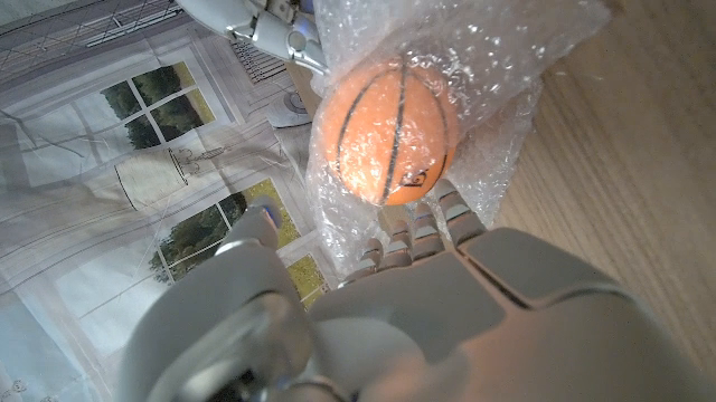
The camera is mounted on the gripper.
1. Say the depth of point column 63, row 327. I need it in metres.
Around 0.439 metres.
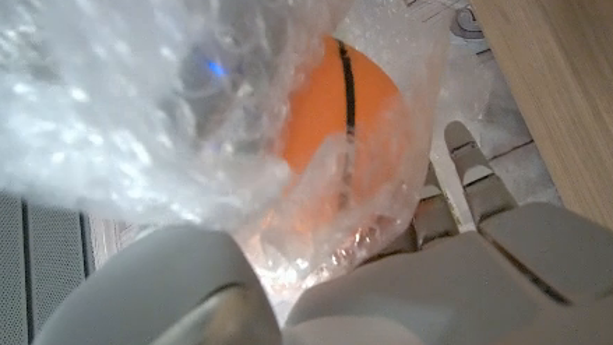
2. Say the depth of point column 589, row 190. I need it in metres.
Around 0.338 metres.
